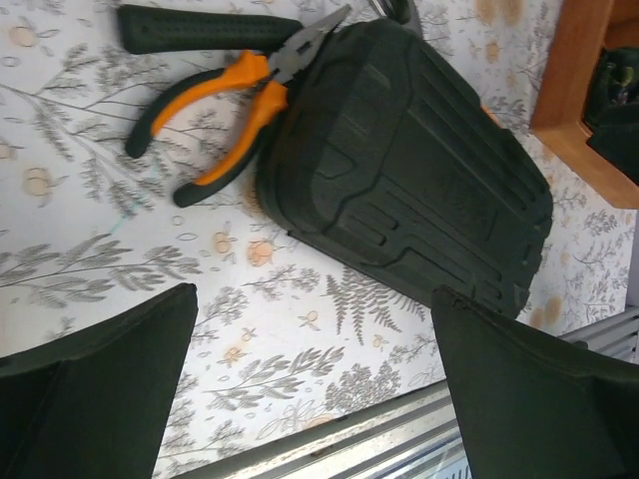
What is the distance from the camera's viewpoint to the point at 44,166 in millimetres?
189

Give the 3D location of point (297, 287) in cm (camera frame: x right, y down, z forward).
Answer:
(-1.8, 3.1, 27.8)

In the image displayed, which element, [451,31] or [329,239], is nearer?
[329,239]

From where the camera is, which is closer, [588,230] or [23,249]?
[23,249]

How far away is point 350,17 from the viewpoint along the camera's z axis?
0.904ft

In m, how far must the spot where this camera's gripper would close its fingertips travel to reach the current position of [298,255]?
0.127

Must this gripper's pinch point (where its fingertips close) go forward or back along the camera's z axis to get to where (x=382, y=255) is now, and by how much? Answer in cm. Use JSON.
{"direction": "forward", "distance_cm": 7.9}

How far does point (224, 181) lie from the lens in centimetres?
22.2

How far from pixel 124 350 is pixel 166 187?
0.145 metres

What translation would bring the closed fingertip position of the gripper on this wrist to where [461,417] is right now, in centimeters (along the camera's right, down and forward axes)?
(4.7, 3.5, -2.9)

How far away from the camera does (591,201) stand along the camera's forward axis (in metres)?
0.514

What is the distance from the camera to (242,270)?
25.3 centimetres

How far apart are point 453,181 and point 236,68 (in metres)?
0.151

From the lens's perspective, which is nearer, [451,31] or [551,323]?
[451,31]

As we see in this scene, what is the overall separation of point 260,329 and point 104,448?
17.9cm

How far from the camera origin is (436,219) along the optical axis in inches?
9.83

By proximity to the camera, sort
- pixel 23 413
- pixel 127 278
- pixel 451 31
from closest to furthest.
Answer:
pixel 23 413 < pixel 127 278 < pixel 451 31

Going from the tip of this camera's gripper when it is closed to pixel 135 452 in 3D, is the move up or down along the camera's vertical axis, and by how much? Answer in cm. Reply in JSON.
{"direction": "down", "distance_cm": 3.7}

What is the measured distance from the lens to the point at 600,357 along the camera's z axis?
0.081 metres

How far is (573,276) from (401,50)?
0.441 meters

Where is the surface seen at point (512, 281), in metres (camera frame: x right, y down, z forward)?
(0.154, 0.030, 0.311)

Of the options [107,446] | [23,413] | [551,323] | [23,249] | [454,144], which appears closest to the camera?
[23,413]

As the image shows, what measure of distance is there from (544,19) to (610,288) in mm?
411

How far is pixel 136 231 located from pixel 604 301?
649 mm

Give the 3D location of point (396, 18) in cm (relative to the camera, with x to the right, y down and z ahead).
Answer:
(5.6, -17.0, 28.8)

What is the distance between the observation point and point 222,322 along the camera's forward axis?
0.250 meters

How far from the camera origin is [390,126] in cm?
22.0
